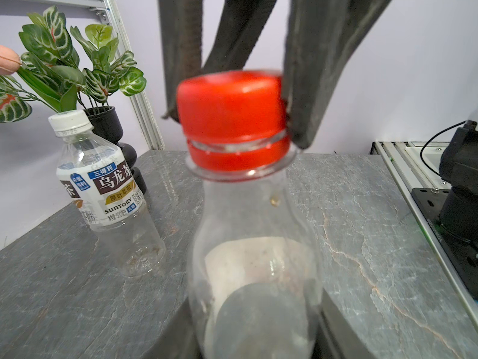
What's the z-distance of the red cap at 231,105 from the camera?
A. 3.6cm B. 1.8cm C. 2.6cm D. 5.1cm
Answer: D. 5.1cm
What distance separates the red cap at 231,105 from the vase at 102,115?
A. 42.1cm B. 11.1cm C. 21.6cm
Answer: A. 42.1cm
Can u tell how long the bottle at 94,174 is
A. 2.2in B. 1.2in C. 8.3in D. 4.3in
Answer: C. 8.3in
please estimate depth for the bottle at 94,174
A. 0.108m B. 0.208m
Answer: B. 0.208m
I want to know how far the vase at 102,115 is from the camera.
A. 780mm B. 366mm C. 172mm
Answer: B. 366mm
